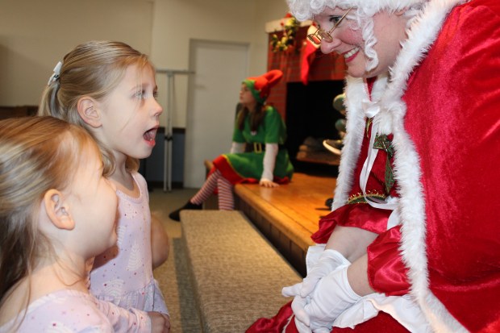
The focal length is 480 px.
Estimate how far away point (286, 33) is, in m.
4.396
